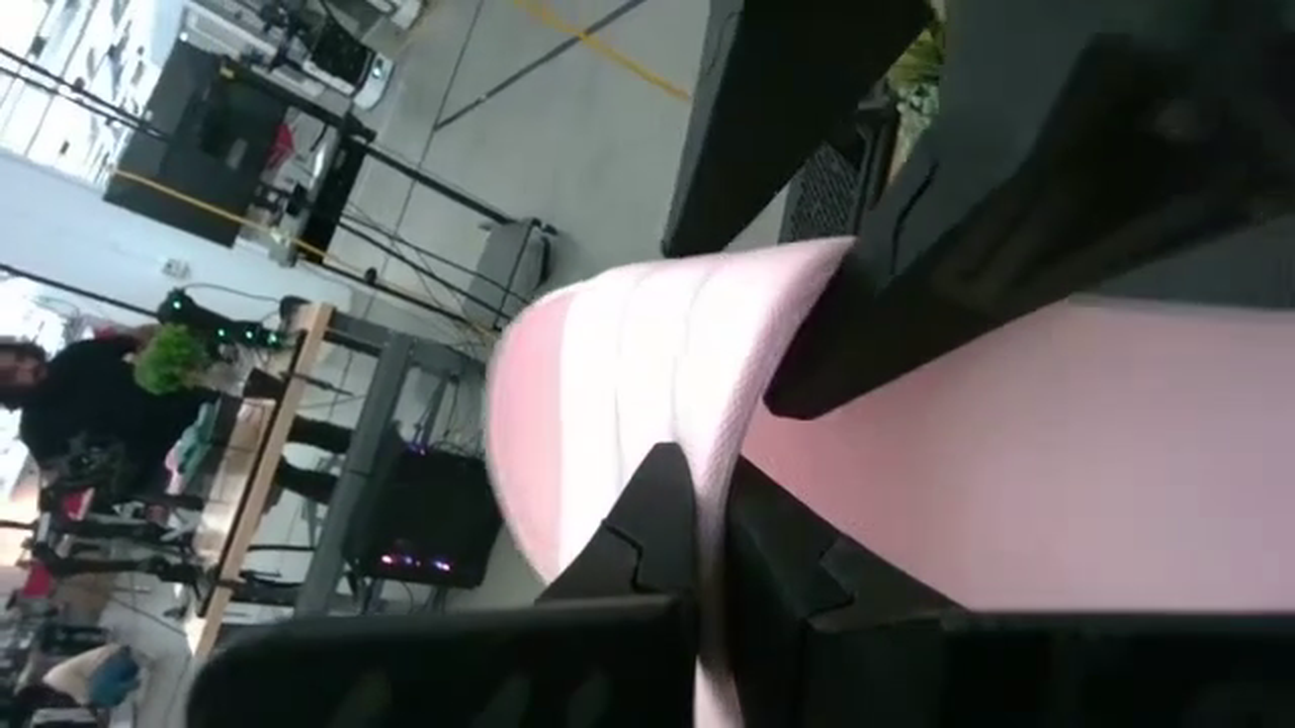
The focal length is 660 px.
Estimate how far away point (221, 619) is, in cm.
213.5
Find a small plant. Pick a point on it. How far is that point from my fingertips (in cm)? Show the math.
Where the fingertips would meet: at (713, 483), depth ≈ 11.0 cm
Small plant: at (173, 362), depth ≈ 213.0 cm
Ahead = object depth - fingertip depth = 213.0 - 11.0 = 202.0 cm
Right of the fingertips ≈ -158.6 cm
Down from the fingertips ≈ -3.9 cm
Straight-line distance = √(ahead² + right² + down²) = √(202.0² + (-158.6)² + (-3.9)²) = 256.9 cm
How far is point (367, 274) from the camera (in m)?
2.596
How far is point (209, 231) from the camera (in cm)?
215.5
